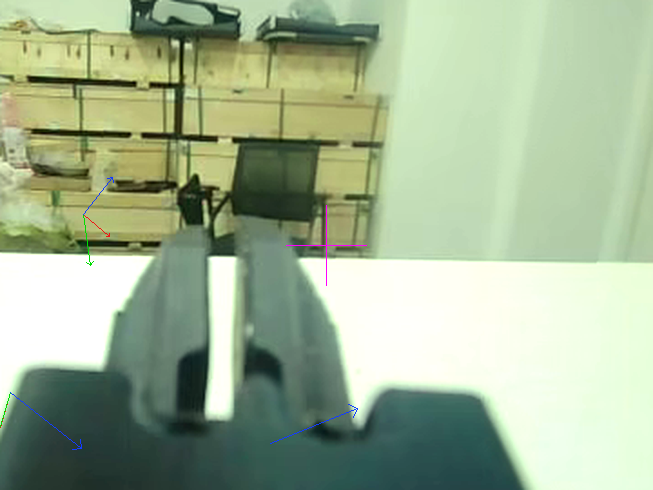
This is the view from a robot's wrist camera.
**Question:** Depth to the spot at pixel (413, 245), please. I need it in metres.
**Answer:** 2.81

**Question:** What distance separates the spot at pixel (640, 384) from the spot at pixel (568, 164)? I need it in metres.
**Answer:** 2.76

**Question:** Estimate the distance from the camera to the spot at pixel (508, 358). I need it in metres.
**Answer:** 0.43

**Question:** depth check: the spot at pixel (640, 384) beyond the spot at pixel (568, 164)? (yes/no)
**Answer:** no

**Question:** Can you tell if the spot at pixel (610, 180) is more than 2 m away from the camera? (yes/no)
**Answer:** yes

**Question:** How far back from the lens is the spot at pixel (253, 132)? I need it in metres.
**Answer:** 2.65

